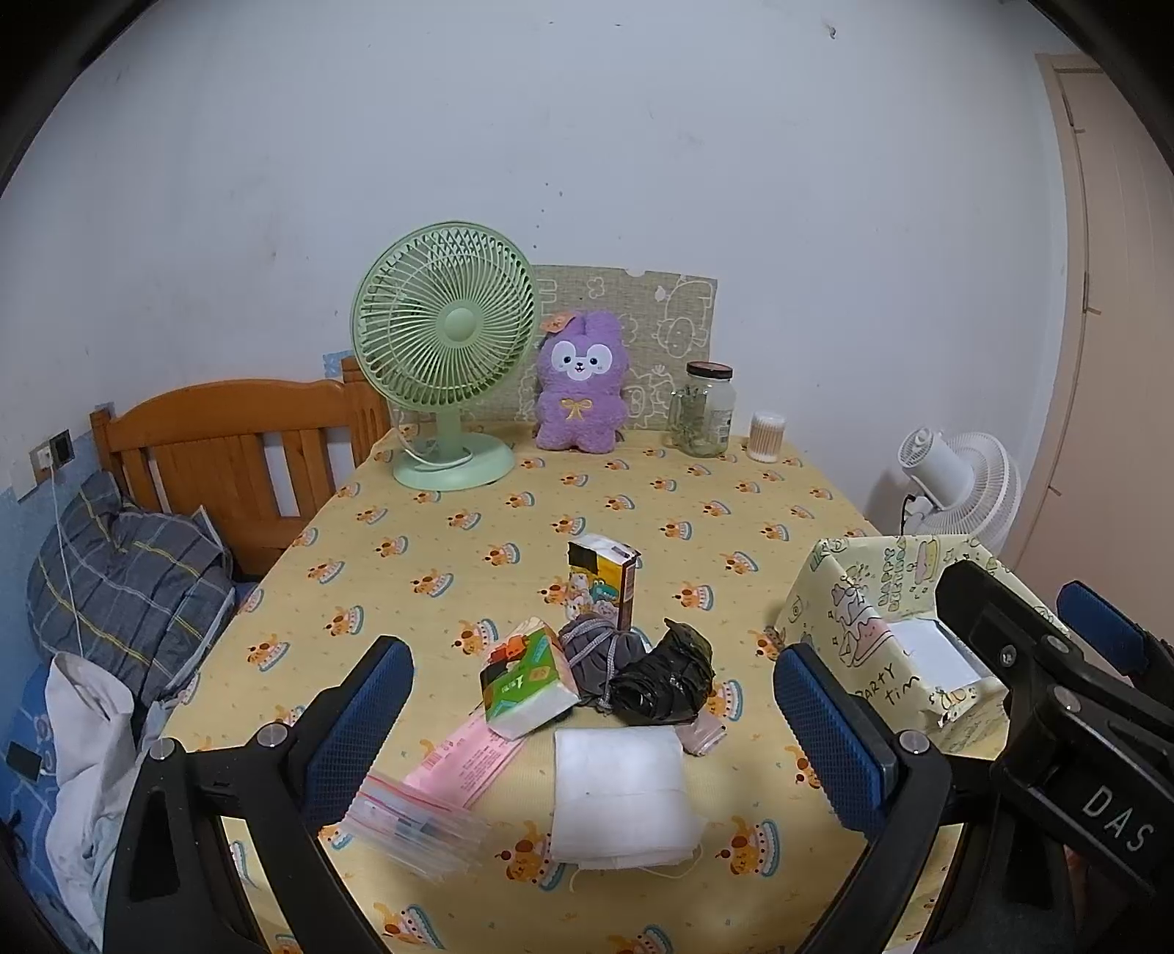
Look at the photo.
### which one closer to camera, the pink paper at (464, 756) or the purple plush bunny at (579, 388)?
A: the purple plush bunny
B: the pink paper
B

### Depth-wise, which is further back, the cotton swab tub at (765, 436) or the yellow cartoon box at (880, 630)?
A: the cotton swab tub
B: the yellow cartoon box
A

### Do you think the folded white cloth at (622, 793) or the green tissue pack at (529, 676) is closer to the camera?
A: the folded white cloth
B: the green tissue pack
A

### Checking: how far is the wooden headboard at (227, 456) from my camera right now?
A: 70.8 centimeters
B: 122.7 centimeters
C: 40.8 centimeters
A

